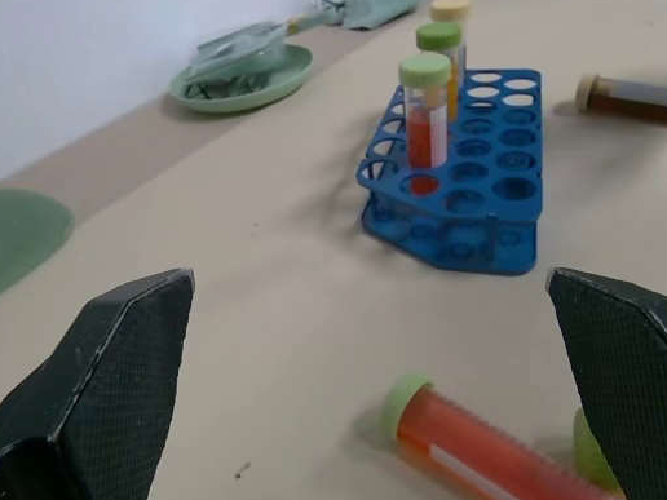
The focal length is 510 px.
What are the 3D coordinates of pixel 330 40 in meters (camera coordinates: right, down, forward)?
(-0.005, -0.324, 0.782)

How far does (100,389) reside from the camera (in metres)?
0.064

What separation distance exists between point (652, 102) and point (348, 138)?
275 mm

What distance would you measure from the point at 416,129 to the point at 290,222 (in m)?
0.128

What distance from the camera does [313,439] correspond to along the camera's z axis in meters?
0.258

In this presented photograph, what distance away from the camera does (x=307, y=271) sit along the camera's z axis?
365 millimetres

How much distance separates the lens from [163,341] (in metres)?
0.084

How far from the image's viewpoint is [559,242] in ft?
1.151

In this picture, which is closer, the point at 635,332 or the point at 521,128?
the point at 635,332

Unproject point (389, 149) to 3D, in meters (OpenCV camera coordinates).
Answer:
(0.050, -0.089, 0.450)

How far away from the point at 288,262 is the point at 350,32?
1.826 ft

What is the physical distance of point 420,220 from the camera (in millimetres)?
384

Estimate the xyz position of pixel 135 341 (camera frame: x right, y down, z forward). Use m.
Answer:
(-0.029, 0.014, 0.074)

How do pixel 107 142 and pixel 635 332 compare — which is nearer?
pixel 635 332

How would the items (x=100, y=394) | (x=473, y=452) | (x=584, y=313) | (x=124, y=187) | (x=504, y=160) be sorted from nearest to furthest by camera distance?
(x=100, y=394), (x=584, y=313), (x=473, y=452), (x=504, y=160), (x=124, y=187)

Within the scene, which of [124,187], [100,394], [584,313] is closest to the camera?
[100,394]

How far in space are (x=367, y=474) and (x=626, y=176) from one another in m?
0.311

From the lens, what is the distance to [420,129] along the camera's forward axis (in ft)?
1.154

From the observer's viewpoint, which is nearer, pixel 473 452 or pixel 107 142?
pixel 473 452

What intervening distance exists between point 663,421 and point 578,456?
0.574 ft

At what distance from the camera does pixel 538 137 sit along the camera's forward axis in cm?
37.9

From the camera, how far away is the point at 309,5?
2.929 ft

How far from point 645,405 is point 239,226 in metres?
0.372
